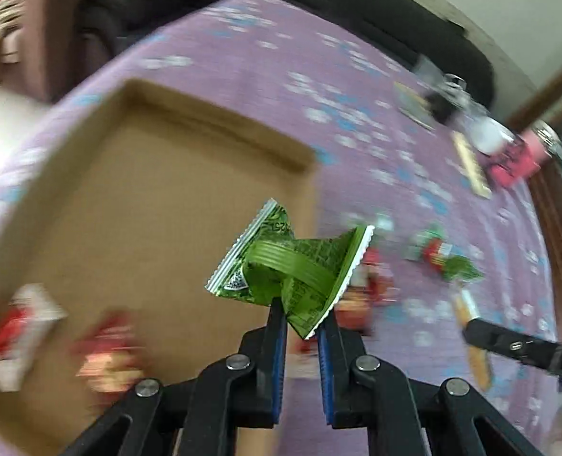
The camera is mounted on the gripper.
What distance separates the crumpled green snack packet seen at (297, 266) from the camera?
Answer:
11.2 cm
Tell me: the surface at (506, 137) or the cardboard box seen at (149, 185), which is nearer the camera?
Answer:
the cardboard box seen at (149, 185)
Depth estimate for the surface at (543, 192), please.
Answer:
92.0 cm
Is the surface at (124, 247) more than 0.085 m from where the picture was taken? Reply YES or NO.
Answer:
YES
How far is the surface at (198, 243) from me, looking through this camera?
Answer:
21.6 cm
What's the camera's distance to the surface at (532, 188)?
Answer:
99.7 cm
